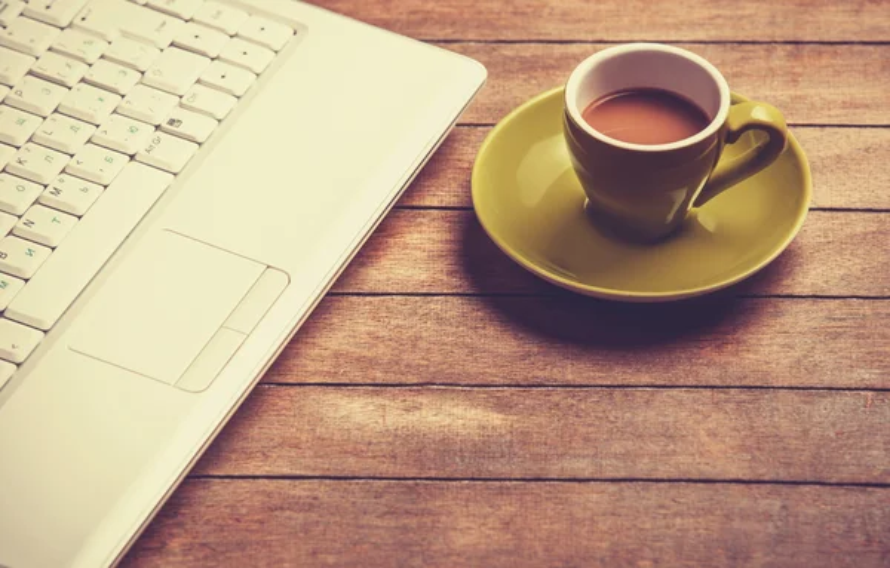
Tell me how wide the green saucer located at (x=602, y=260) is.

I'd say 0.131 m.

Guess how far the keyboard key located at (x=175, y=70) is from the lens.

I'd say 0.606 m.

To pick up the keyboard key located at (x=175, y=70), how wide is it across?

It measures about 0.019 m.

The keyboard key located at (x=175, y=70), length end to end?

Roughly 0.029 m at its longest.

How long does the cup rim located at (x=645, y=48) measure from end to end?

0.065 m.

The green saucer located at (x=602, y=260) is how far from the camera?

About 0.601 m.

